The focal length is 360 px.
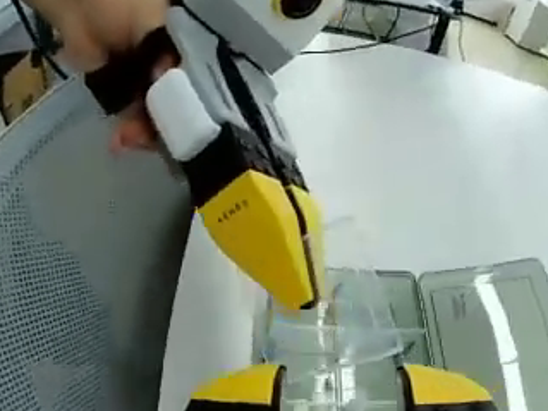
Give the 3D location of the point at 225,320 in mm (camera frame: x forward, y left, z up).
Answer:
(288, 41, -94)

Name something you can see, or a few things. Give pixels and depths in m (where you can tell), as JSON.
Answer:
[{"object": "white table", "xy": [473, 165], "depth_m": 0.458}, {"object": "clear divider", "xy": [346, 298]}]

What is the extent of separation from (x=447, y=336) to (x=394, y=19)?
1.269 metres

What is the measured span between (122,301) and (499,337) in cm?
30.7

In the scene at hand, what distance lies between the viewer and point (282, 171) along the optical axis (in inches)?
5.60

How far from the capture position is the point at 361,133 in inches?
18.87

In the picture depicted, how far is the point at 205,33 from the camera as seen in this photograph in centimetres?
14.6

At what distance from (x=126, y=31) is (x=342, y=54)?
1.940 ft

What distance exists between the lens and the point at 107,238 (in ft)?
0.918

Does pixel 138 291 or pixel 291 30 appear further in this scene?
pixel 138 291

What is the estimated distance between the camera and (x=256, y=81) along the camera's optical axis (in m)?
0.176

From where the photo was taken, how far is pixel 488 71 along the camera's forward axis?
740mm

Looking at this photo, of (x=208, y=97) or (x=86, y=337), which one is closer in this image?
(x=208, y=97)

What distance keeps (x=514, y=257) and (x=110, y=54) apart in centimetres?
43.0

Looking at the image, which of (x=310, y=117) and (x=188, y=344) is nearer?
(x=188, y=344)

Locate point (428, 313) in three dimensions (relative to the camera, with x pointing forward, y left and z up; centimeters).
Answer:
(25.7, -11.9, -8.6)

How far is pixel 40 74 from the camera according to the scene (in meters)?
1.492

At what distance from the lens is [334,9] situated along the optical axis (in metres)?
0.161
